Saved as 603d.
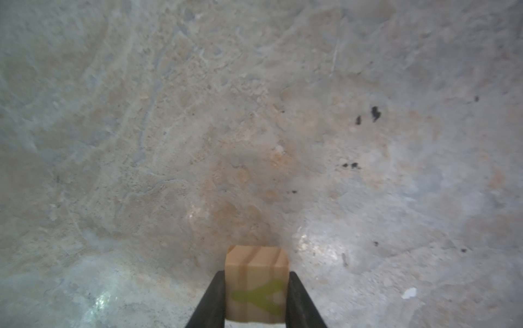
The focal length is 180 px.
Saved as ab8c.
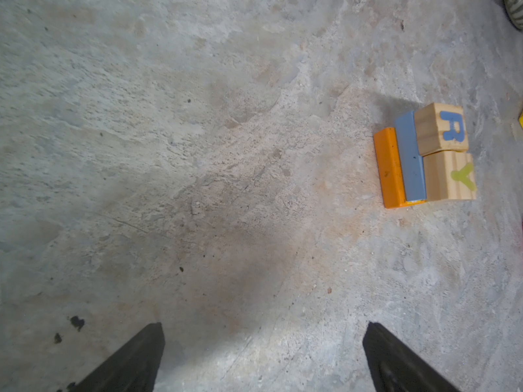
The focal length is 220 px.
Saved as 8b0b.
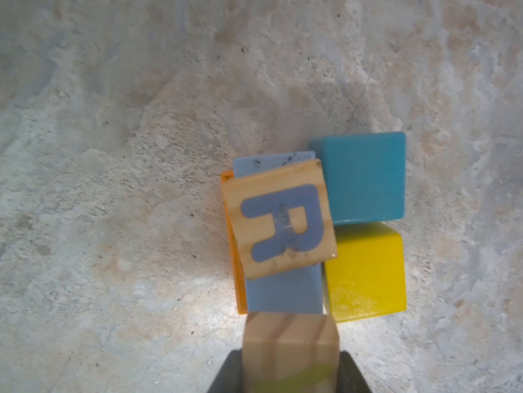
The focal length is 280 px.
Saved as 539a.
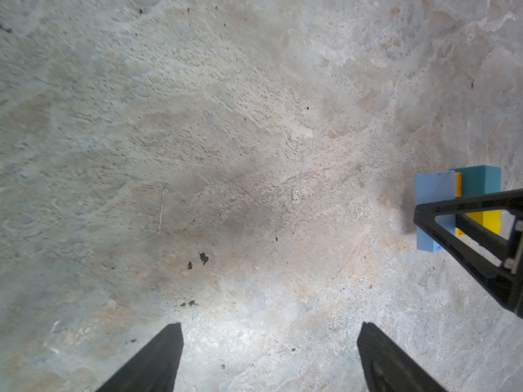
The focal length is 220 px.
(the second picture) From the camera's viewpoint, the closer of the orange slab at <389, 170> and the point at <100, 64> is the point at <100, 64>.
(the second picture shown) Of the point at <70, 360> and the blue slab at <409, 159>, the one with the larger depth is the blue slab at <409, 159>.
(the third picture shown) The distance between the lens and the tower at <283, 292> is 10.1 centimeters.
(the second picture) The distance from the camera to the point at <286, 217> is 14.6 centimeters.
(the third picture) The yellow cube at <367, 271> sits 9.9 centimeters from the camera.
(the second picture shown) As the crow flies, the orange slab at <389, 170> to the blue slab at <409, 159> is 1.4 centimeters.
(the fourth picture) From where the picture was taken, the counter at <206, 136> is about 13.8 centimeters away.
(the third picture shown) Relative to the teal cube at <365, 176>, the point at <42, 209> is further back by 3.4 centimeters.
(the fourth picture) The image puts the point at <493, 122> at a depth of 25.1 centimeters.
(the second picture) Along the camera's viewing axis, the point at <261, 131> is 14.9 centimeters out.
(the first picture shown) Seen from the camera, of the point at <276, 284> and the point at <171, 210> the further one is the point at <171, 210>.
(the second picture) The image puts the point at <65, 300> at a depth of 10.1 centimeters.
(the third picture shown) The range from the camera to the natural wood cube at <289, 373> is 8.1 centimeters.
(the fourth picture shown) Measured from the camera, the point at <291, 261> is 15.5 centimeters away.
